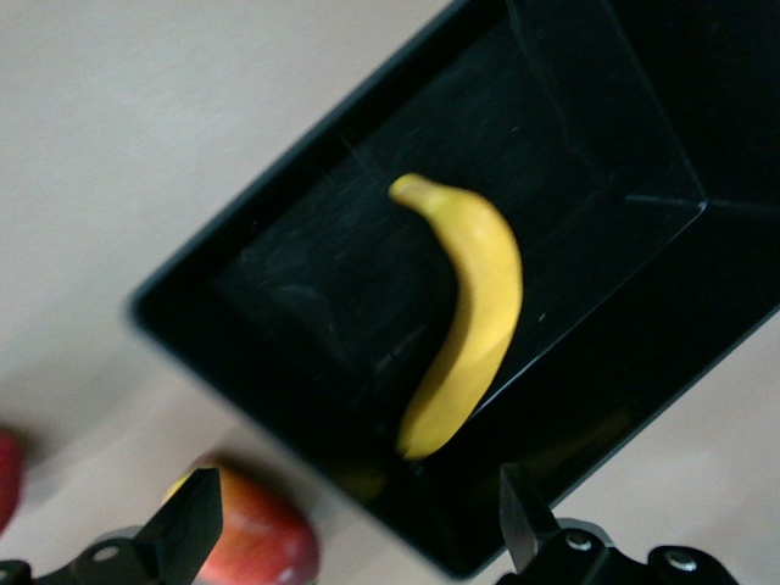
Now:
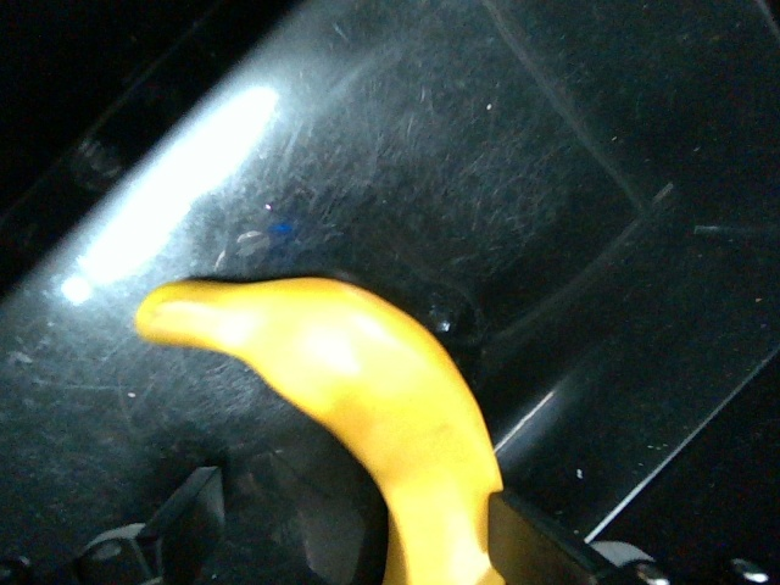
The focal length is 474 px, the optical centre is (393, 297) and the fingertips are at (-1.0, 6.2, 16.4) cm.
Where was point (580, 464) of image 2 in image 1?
[546, 310]
